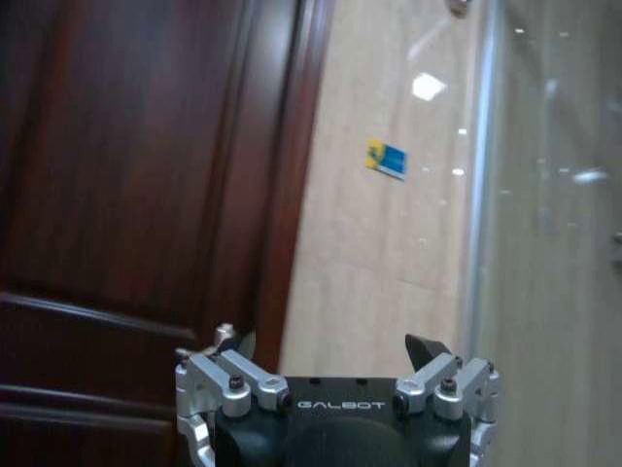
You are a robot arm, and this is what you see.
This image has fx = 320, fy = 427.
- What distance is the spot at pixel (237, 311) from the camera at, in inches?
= 28.6
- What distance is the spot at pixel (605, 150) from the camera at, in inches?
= 41.1
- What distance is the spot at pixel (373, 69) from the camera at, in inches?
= 31.2
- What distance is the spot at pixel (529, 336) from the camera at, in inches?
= 34.7
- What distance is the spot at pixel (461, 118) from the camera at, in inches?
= 34.0
